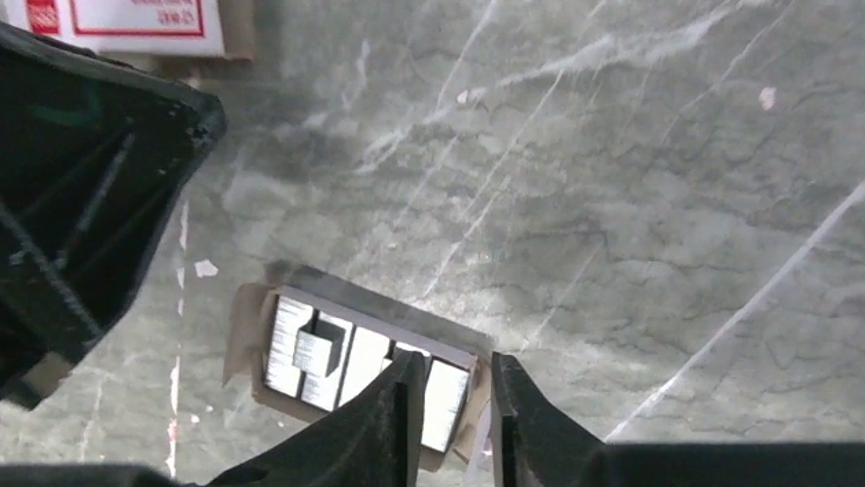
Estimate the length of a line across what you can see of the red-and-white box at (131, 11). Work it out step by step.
True span ≈ 7.2 cm
Edge pixels: (6, 11), (252, 11)
Span in the image = 252 - 6 = 246 px
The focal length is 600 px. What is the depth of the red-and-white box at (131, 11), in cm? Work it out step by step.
Depth = focal length · true span / span in the image = 600 · 7.2 / 246 = 17.6 cm
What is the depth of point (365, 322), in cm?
19.4
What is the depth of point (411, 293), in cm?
18.8
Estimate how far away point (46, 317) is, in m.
0.117
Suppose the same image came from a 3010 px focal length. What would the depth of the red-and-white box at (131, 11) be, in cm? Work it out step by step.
Depth = focal length · true span / span in the image = 3010 · 7.2 / 246 = 88.1 cm
